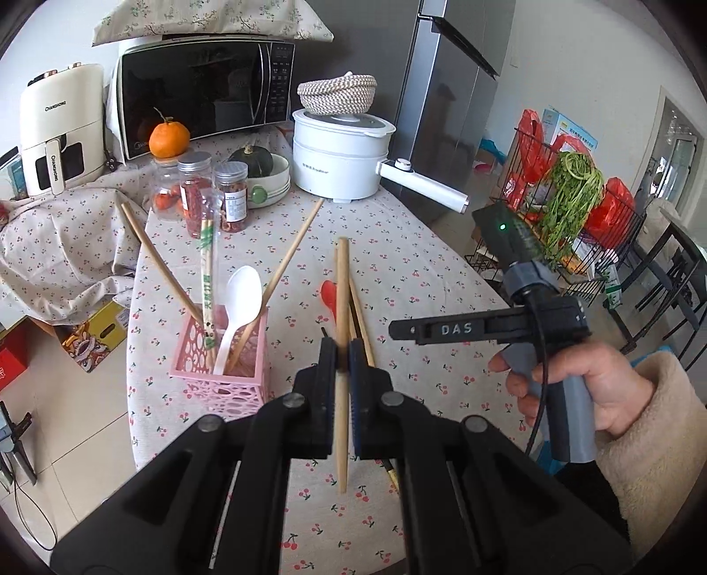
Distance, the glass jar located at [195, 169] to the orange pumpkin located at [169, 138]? The distance separating the glass jar located at [195, 169] and the orange pumpkin located at [169, 138] is roughly 120 mm.
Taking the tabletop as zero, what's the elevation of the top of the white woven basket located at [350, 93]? The top of the white woven basket located at [350, 93] is 280 mm above the tabletop.
